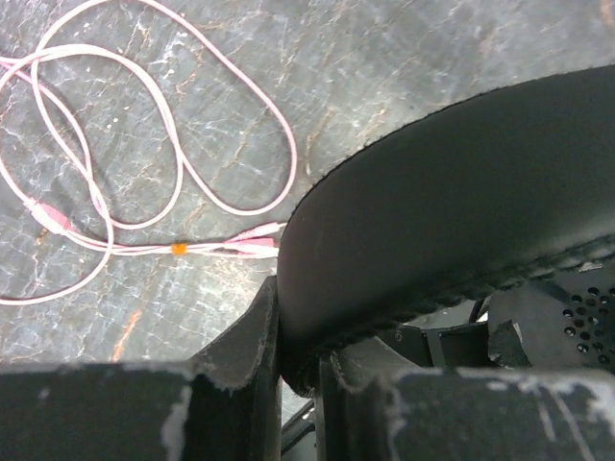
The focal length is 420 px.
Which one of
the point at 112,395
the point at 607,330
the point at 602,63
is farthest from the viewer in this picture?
the point at 602,63

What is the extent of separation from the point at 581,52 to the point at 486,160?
0.389 metres

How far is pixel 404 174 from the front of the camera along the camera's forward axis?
74 mm

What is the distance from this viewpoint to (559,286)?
174 mm

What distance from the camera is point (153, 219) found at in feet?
1.136

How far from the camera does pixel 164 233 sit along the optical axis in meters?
0.352

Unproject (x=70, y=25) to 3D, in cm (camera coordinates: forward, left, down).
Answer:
(32.9, 19.0, -16.5)

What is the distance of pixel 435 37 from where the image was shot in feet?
1.150

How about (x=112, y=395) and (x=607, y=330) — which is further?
(x=607, y=330)

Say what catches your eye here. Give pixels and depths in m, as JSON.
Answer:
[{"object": "black headphones", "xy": [515, 173], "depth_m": 0.064}]

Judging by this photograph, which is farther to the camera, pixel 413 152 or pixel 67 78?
pixel 67 78

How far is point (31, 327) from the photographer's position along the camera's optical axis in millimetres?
352

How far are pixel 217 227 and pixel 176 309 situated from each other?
0.266 feet

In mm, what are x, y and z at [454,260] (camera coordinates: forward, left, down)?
(64, -23, 5)

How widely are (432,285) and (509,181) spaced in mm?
20

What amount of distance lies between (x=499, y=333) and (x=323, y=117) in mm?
232

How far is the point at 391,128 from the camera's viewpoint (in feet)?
1.168

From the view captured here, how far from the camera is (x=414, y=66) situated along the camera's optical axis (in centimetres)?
35.2
